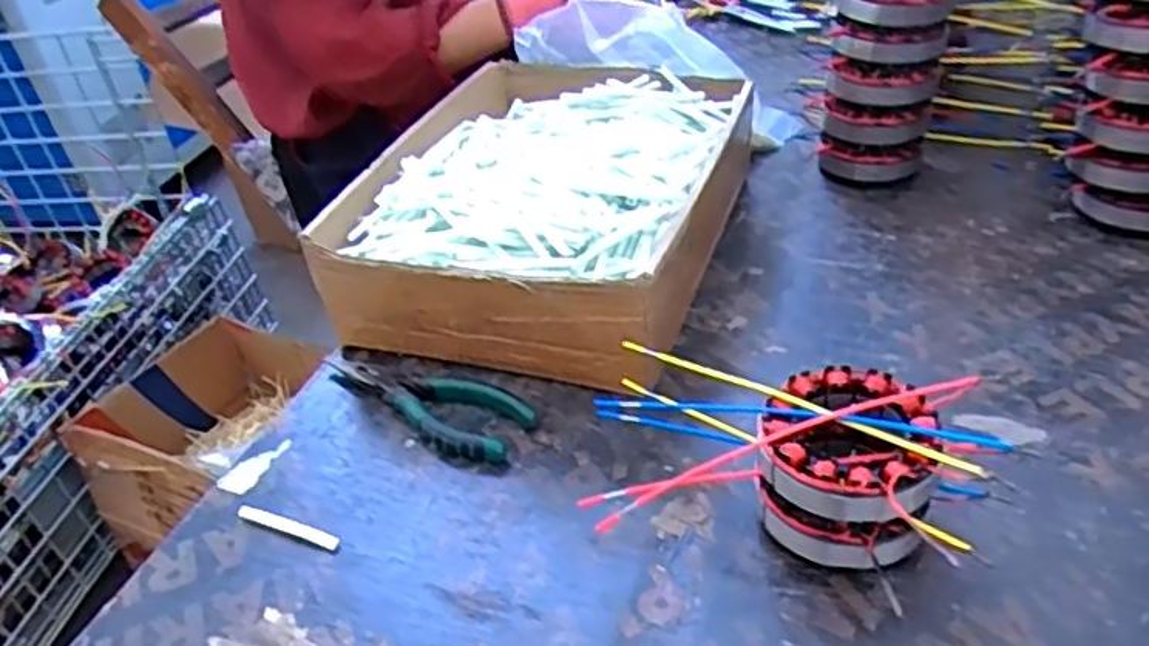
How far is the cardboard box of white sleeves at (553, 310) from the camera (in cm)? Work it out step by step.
Endpoints: (302, 231), (724, 231)
True span ≈ 32.4 cm
Span in pixels = 724 − 302 = 422 px
Focal length ≈ 870 px
Depth = focal length × true span ÷ span in pixels = 870 × 32.4 ÷ 422 = 66.8 cm
